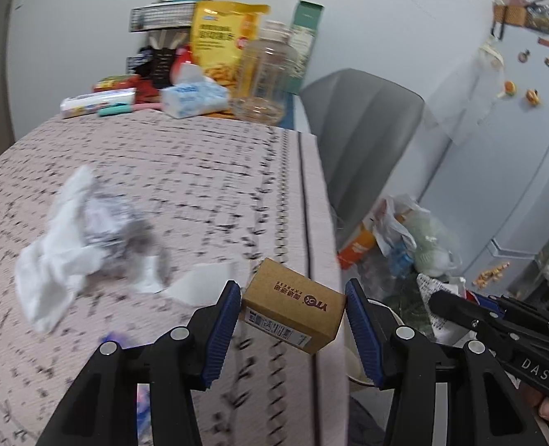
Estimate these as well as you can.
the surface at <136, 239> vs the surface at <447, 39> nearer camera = The surface at <136, 239>
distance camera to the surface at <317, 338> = 4.2 inches
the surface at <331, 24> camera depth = 27.2 inches
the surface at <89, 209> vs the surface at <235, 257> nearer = The surface at <89, 209>
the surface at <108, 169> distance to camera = 11.9 inches
